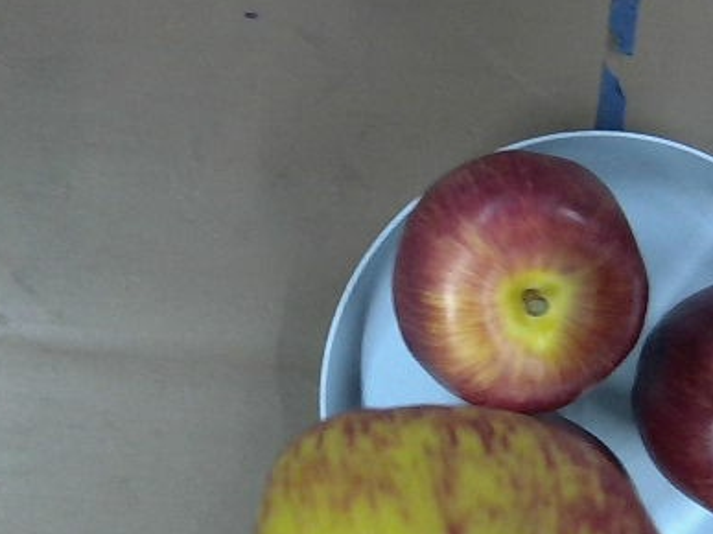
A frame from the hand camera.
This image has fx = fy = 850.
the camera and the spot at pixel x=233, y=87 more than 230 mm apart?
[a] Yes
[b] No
a
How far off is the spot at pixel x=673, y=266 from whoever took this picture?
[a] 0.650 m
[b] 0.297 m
b
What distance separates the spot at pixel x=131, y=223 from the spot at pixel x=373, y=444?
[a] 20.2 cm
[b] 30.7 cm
a
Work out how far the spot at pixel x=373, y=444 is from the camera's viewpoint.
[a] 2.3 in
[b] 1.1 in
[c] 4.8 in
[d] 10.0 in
c
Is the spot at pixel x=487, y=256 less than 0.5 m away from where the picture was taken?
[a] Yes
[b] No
a
